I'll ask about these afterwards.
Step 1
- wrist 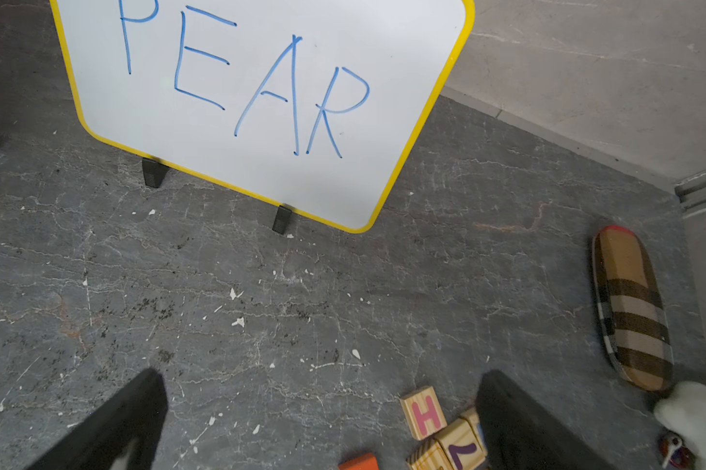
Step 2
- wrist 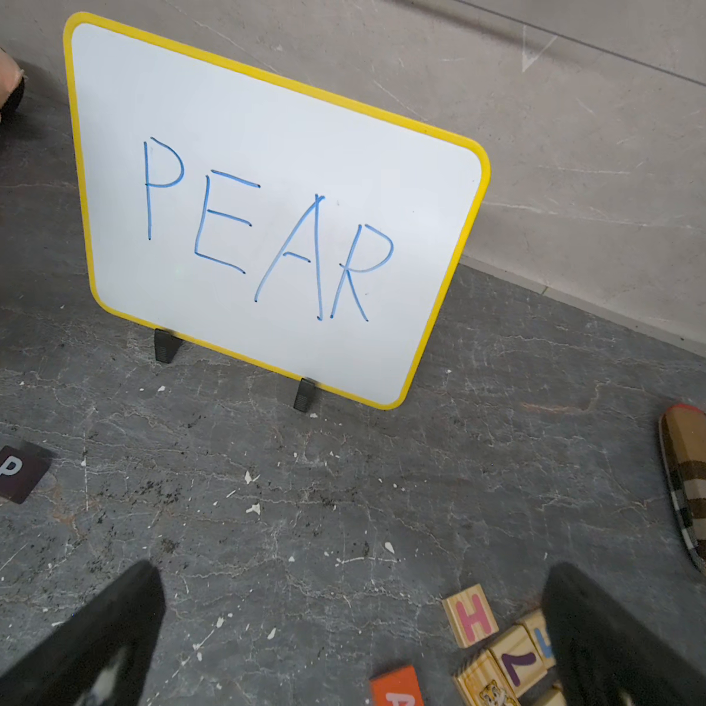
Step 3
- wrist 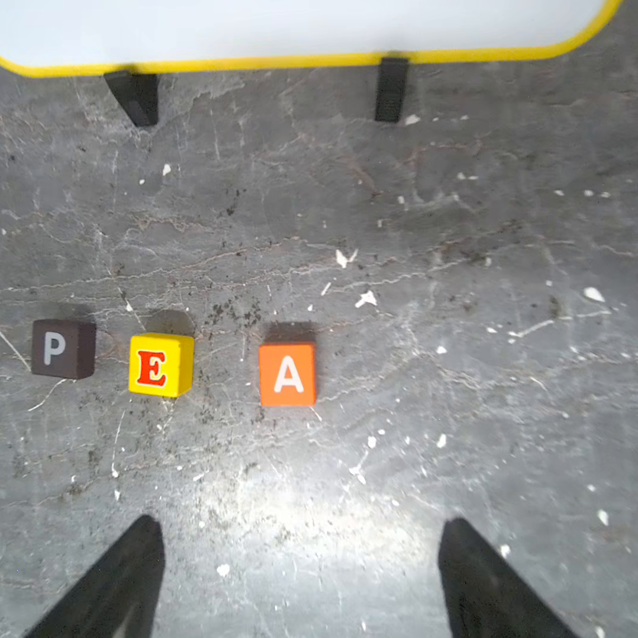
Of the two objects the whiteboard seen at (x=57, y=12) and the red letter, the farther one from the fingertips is the whiteboard.
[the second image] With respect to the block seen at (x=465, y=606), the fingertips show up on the left side of the frame.
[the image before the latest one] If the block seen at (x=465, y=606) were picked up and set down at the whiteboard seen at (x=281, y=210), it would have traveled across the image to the left.
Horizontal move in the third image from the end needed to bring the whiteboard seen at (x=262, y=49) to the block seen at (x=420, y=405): right.
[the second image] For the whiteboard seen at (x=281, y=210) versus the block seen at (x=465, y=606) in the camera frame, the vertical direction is up.
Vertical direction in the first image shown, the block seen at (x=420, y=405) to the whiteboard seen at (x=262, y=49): up.
